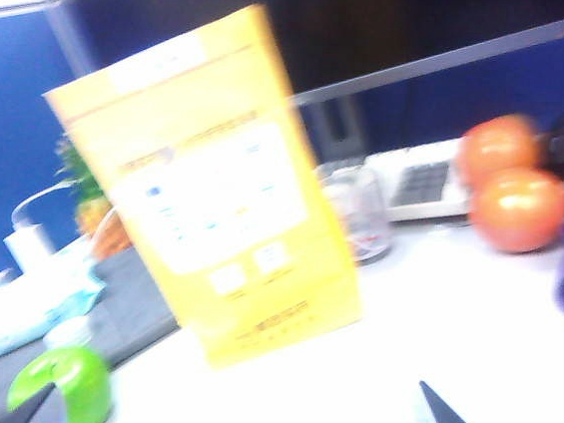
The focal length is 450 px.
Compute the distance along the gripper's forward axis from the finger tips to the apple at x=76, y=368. ~19.2 centimetres
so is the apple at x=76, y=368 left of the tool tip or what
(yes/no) yes
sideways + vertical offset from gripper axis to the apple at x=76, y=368 16.6 centimetres left, then 23.1 centimetres down
